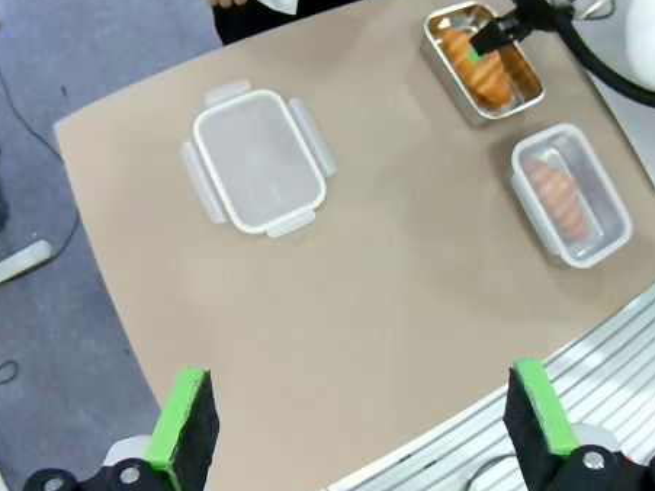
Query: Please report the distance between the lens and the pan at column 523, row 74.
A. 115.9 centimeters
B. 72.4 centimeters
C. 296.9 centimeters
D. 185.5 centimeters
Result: B
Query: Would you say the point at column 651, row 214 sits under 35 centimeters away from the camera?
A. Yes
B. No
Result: B
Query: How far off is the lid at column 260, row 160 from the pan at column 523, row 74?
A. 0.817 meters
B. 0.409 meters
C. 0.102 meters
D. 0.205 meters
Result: B
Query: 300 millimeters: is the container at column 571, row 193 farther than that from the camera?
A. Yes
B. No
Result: A
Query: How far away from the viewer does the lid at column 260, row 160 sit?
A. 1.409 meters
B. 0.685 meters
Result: B
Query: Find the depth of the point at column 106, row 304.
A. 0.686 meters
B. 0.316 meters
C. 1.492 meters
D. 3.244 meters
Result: C
